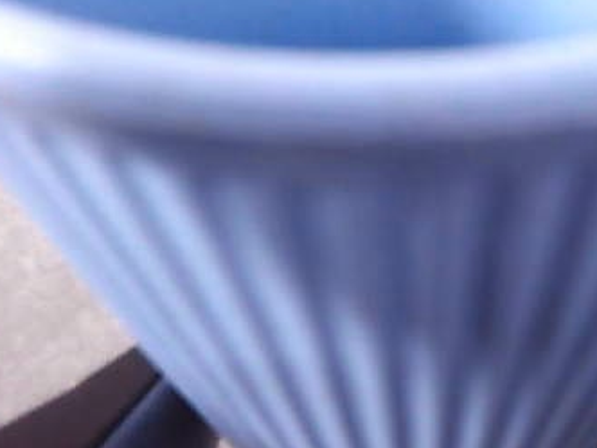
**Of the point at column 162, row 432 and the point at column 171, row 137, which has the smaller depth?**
The point at column 171, row 137 is the nearer one.

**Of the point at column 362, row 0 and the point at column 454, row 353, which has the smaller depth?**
The point at column 454, row 353 is the nearer one.

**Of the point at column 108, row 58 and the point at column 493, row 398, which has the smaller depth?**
The point at column 108, row 58 is the nearer one.

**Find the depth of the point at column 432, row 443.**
I'd say 76 millimeters.

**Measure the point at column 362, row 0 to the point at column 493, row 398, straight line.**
I get 61 millimeters.

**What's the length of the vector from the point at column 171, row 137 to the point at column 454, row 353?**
Looks like 29 millimeters.

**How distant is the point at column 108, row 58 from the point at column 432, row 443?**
Approximately 49 millimeters.

